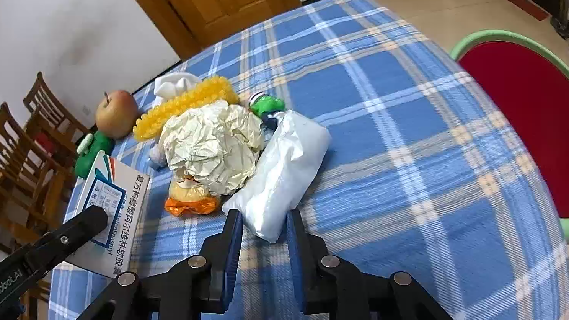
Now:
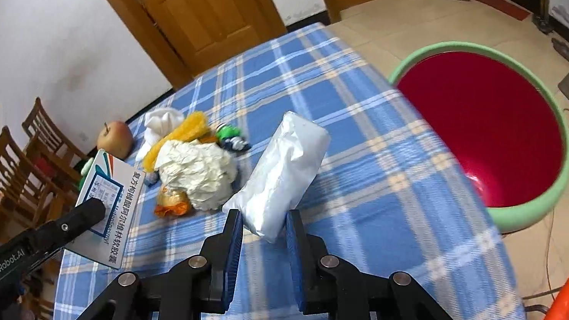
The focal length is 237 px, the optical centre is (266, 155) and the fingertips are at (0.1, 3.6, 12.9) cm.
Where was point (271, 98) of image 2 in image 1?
[317, 66]
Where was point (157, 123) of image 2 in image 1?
[170, 90]
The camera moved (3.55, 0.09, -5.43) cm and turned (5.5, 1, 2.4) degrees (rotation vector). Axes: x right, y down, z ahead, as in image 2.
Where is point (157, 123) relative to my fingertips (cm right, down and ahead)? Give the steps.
Match in image 1: (170, 90)
Lens distortion: small
With the camera's turn undone = (170, 90) rotated by (-5.5, -1, -2.4) degrees = (165, 118)
Shift in x = 165 − 157 = 8 px, too small to triangulate
Estimated depth ≈ 27.0 cm
Right of the camera ≈ -13.5 cm
Down from the camera ≈ -4.0 cm
Offset = (right, down, depth) − fingertips = (-13.5, -4.0, 27.0) − (0.1, 3.6, 12.9) = (-13.6, -7.6, 14.1) cm
Would the fingertips close on that exact spot? no
